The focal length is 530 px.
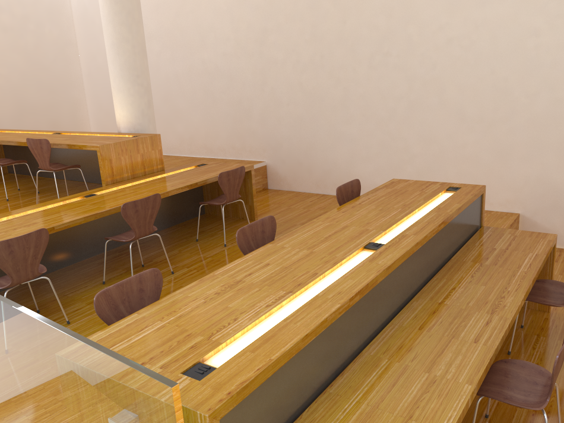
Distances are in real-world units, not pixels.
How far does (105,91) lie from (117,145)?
3899mm

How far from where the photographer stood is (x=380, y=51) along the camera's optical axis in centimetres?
574

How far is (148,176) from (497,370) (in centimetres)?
376

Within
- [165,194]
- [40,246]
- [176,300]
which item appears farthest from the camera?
[165,194]

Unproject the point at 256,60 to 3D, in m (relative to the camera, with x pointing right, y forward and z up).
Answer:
(-0.32, 6.67, 1.91)

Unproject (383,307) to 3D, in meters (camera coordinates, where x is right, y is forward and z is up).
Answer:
(0.51, 2.65, -0.48)

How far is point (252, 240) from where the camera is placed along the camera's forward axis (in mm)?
3162

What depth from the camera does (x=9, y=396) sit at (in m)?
2.30

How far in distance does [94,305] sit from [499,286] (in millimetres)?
2205

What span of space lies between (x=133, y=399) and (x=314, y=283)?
112 centimetres

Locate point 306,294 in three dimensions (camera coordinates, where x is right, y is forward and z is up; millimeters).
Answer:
(110, 2407, -379)

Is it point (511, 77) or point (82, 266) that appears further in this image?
point (511, 77)

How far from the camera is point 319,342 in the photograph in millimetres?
2129

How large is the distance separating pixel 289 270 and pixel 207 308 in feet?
1.72

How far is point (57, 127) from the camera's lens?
844cm

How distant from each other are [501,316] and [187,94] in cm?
584

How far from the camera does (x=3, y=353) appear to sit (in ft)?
7.29

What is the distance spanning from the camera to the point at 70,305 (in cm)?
385

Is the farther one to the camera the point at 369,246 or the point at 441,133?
the point at 441,133

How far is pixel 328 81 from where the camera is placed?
6.18 meters

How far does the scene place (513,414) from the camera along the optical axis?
2865 millimetres

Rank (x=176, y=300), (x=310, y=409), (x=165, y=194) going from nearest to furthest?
(x=310, y=409)
(x=176, y=300)
(x=165, y=194)

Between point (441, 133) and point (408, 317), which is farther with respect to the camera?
point (441, 133)
